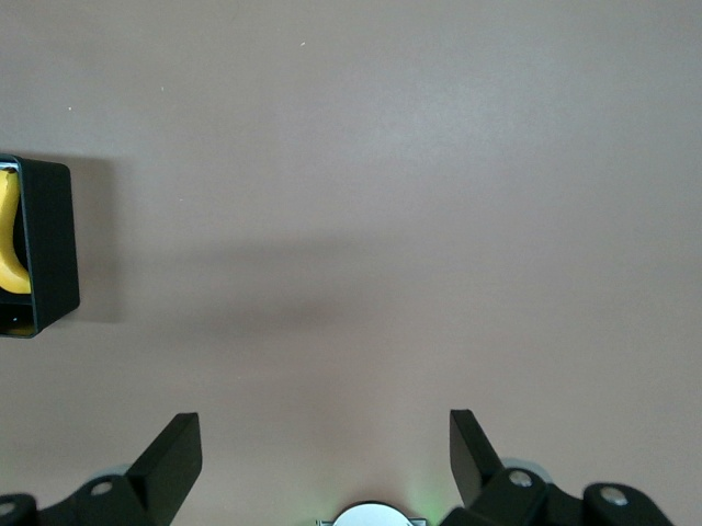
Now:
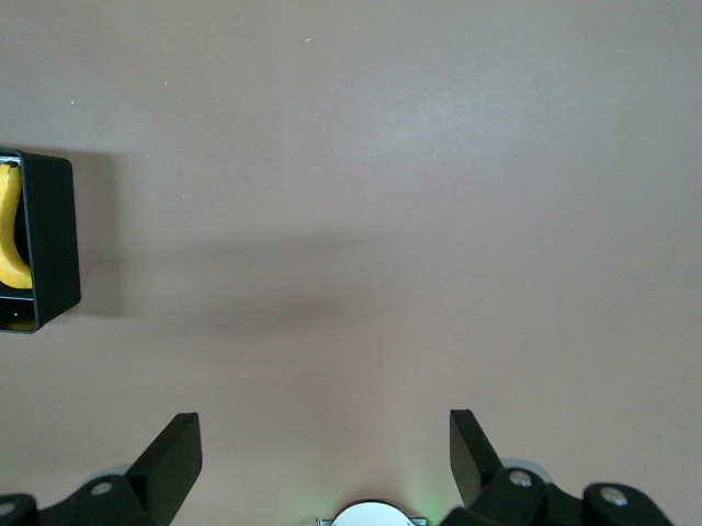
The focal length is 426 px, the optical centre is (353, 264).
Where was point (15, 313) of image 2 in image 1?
[15, 318]
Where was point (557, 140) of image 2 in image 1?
[551, 141]
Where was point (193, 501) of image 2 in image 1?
[193, 504]
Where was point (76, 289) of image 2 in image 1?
[74, 294]
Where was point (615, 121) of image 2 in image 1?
[609, 121]
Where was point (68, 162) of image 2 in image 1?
[66, 168]
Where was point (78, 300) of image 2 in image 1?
[77, 305]
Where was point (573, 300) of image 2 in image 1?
[569, 300]
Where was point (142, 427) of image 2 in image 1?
[141, 431]
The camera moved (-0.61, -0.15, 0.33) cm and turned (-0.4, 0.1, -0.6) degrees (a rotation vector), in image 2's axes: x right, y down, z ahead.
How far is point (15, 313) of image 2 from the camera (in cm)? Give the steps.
Match in image 1: (15, 318)
Lens distortion: small
Without the rotation = (15, 318) rotated by (0.4, -0.1, 0.6) degrees = (14, 312)
Parallax in x = 14 - 15 = -1 px, too small to triangulate
Depth by eye: about 62.2 cm
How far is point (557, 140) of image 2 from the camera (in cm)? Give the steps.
Match in image 1: (551, 141)
Lens distortion: small
Without the rotation = (551, 141) rotated by (0.4, -0.1, 0.6) degrees = (552, 140)
Parallax in x = 552 - 557 = -5 px, too small to triangulate
Depth by eye: about 57.5 cm
